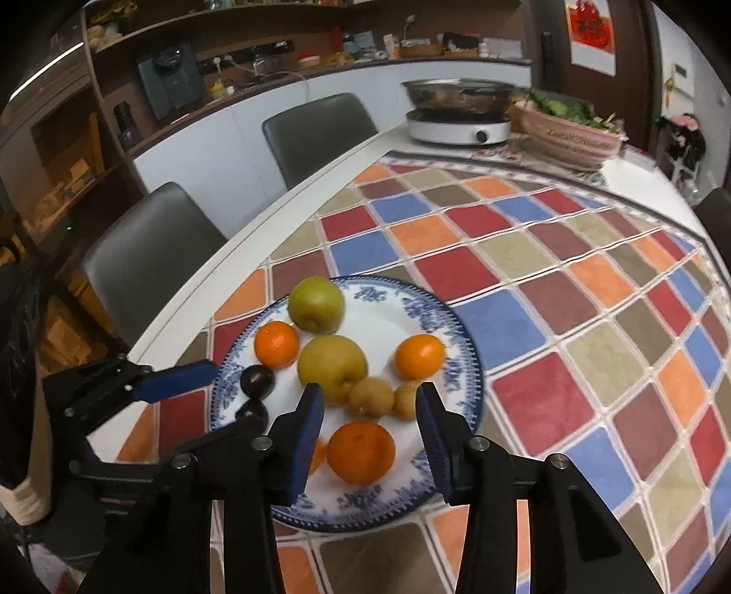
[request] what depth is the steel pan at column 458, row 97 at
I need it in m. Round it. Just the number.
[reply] 0.40
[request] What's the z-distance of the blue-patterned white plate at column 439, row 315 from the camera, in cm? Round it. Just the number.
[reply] 22
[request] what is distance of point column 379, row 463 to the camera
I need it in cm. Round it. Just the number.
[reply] 15
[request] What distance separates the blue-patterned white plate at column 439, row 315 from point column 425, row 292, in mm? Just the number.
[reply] 26
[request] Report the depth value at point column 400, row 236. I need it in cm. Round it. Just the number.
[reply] 32
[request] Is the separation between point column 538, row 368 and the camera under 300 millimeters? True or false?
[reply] true
